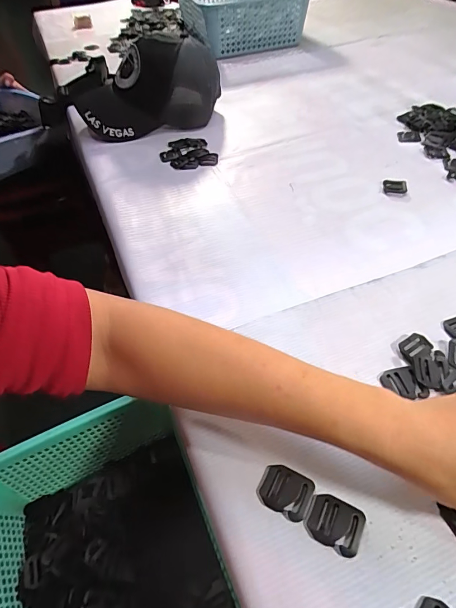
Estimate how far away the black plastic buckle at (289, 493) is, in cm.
26.7
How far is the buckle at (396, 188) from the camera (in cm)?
51.9
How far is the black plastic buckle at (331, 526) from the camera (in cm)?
25.3
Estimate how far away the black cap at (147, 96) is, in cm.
65.3
